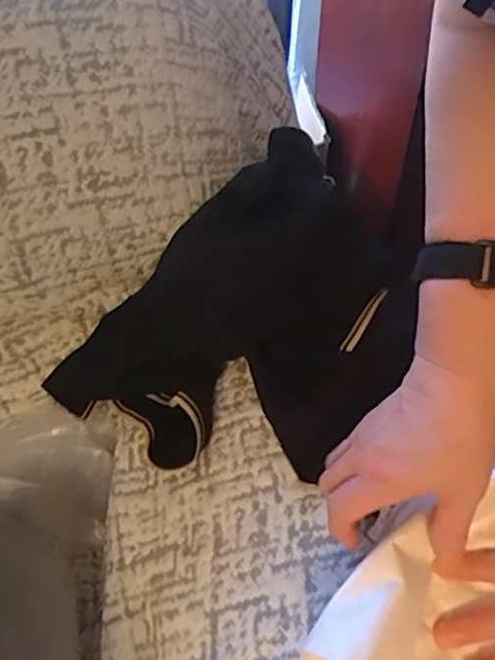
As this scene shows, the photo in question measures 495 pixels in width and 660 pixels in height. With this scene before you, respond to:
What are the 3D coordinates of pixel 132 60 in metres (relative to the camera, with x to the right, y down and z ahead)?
(-0.103, -0.243, 0.501)

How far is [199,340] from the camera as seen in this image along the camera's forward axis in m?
0.489

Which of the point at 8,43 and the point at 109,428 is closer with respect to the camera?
the point at 8,43

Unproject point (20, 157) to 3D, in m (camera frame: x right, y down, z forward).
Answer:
(-0.190, -0.144, 0.461)

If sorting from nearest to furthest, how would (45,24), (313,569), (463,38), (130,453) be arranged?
1. (463,38)
2. (313,569)
3. (45,24)
4. (130,453)

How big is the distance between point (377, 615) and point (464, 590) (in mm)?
94

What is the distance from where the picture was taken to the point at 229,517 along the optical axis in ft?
1.539

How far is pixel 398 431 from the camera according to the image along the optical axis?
0.363 metres

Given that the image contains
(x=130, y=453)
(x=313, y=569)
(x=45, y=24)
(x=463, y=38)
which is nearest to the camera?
(x=463, y=38)

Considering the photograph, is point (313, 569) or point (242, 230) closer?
point (313, 569)

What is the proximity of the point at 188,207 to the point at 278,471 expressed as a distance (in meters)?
0.263

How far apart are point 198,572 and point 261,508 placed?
0.228ft

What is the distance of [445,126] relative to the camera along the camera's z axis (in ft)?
1.132

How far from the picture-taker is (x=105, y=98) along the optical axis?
492mm

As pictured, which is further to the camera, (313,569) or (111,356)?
(111,356)

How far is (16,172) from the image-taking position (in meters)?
0.461

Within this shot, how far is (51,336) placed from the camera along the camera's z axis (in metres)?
0.552

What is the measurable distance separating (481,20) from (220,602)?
1.366 ft

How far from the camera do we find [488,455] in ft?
1.153

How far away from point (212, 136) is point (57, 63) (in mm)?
165

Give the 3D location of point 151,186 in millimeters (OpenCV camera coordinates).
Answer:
(-90, -135, 528)

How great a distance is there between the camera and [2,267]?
47.5 centimetres

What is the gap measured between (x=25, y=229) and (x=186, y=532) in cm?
28.9
